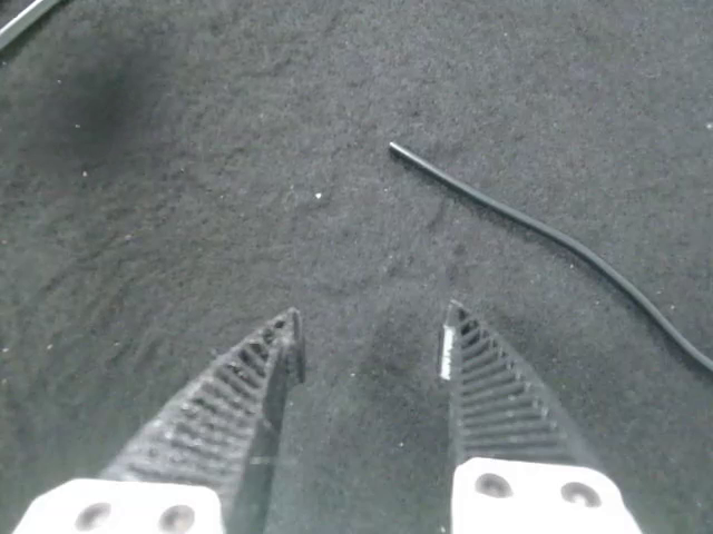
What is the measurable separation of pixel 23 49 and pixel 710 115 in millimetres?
235

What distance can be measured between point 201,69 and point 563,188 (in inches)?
5.00

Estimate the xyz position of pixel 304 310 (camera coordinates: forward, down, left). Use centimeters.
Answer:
(15.5, 1.6, 1.4)

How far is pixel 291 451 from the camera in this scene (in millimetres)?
147

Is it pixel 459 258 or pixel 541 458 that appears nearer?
pixel 541 458

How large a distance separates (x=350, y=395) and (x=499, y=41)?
128 millimetres

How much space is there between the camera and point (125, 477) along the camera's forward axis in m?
0.080

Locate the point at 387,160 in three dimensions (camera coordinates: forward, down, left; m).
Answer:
(0.165, -0.032, -0.012)

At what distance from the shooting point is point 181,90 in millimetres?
172

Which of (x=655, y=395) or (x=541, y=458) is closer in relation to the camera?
(x=541, y=458)

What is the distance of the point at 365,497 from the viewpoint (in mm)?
144

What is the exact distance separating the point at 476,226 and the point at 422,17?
0.077 m

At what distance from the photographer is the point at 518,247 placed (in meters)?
0.159

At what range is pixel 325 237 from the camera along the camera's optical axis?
16.0cm

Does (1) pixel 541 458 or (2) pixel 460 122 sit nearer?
(1) pixel 541 458

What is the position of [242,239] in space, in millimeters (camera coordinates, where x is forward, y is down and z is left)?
(161, -6, 34)

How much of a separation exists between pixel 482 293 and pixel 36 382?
13.8 centimetres

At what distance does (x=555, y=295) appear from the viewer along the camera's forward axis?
0.155m

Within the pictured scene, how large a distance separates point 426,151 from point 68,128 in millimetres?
120

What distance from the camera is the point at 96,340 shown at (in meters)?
0.155

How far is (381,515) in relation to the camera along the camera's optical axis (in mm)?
143
